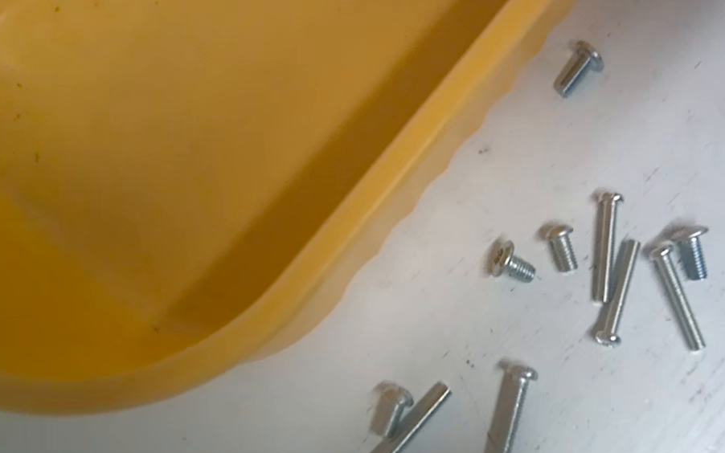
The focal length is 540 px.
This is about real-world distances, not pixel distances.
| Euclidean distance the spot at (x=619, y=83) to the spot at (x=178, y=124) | 0.139 m |
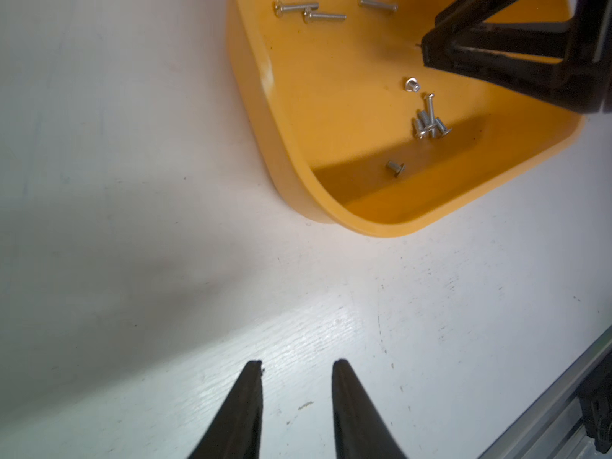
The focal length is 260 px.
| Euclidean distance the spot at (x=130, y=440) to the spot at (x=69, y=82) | 0.168 m |
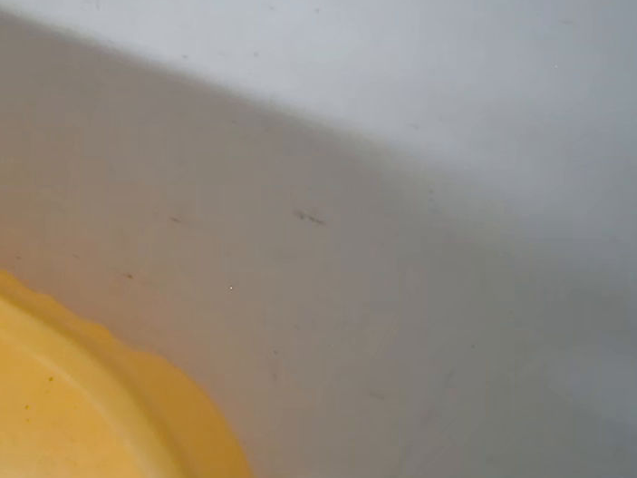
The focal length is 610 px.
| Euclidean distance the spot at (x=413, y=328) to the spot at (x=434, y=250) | 0.019 m |
